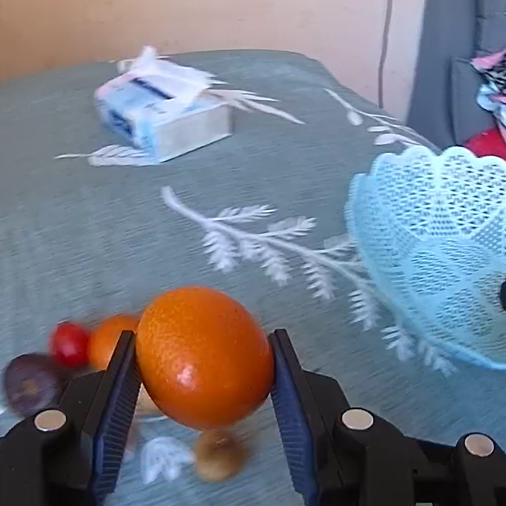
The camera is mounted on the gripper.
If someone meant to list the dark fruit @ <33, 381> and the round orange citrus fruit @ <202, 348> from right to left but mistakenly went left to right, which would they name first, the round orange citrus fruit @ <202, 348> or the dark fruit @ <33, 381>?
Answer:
The dark fruit.
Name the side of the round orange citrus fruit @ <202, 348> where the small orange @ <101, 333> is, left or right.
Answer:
Left.
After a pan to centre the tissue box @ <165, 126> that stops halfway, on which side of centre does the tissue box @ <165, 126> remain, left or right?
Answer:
Left.
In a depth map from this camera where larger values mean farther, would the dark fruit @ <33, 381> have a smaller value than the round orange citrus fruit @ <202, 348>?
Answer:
No.
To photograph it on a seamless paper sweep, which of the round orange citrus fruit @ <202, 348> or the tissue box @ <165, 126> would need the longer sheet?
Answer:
The tissue box.
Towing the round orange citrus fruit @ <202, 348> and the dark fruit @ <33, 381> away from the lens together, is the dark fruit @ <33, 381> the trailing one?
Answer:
No.
